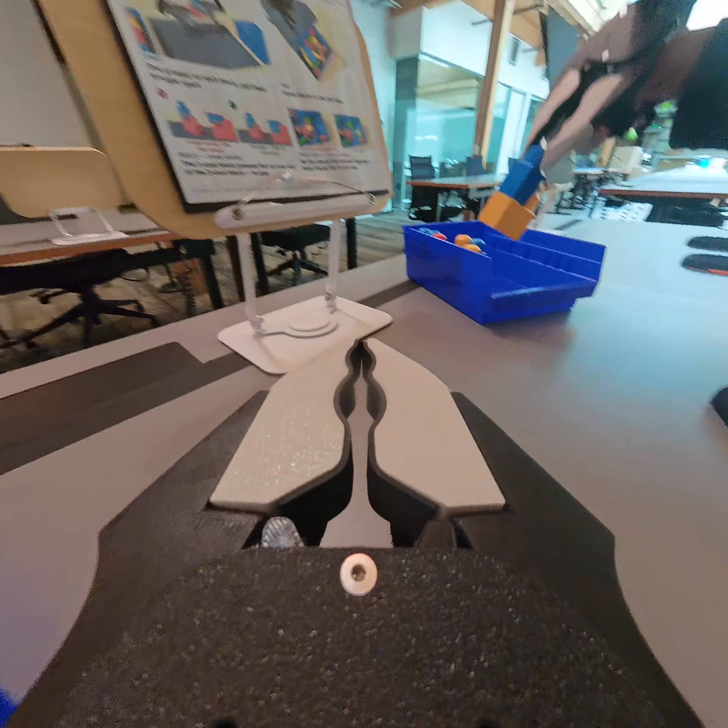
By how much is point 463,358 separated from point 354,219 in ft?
7.872

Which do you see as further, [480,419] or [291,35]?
[291,35]

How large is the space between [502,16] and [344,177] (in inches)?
233.40

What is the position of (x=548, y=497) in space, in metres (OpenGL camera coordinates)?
(0.039, -0.029, -0.065)

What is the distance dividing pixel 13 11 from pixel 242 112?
7.132 m

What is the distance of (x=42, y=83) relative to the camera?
4.309m

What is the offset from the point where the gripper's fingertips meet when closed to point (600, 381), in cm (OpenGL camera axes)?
(27.0, -2.9, -20.4)

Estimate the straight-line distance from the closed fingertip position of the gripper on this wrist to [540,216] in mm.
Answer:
1376

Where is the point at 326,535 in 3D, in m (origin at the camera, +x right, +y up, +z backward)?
(-0.025, -0.115, -0.204)

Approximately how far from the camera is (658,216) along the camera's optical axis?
7.337ft

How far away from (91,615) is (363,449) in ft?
0.742

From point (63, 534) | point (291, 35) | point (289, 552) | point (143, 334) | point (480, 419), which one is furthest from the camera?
point (143, 334)

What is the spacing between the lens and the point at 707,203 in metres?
2.172

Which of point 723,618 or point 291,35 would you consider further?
point 291,35

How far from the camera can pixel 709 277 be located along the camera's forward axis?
2.186ft

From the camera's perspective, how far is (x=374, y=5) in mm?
4693

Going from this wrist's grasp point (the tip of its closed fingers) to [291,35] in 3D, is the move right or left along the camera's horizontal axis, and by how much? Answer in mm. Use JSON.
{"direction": "left", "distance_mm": 78}

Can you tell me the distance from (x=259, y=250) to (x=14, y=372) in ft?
4.260

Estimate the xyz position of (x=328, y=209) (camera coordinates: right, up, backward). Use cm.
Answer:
(-4.3, 18.8, -37.2)

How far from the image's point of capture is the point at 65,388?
0.339m

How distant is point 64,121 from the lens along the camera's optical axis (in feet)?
15.031

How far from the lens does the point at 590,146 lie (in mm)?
353

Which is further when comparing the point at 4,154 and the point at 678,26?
the point at 4,154

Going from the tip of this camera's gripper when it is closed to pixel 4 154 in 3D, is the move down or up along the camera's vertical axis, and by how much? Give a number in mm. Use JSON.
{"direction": "up", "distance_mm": 680}

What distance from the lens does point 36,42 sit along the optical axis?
13.604ft

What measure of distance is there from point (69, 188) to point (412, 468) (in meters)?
1.731

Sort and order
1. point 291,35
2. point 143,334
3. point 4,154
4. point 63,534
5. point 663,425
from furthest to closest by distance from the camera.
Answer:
point 4,154 > point 143,334 > point 291,35 > point 663,425 > point 63,534
